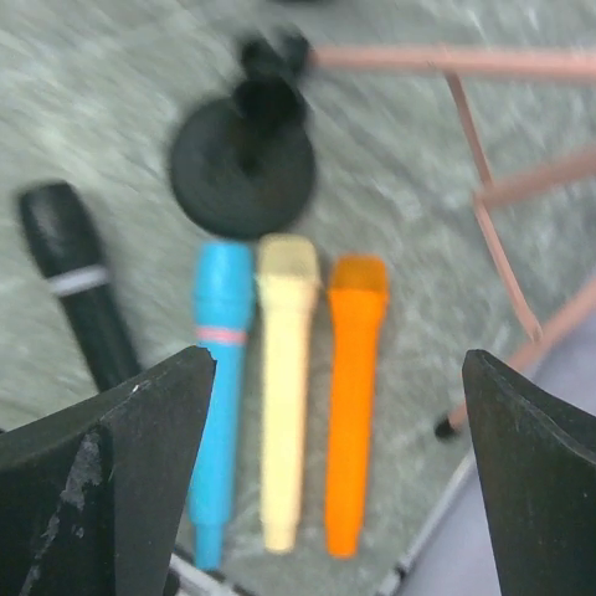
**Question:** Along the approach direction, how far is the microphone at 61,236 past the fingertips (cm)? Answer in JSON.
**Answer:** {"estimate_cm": 16.7}

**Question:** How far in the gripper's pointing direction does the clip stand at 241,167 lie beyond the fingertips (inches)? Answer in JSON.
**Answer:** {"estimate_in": 10.0}

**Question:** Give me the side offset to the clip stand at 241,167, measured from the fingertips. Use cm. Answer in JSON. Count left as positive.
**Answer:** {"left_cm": 8.1}

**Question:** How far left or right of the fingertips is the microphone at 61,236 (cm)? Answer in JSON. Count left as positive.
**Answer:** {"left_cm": 18.2}

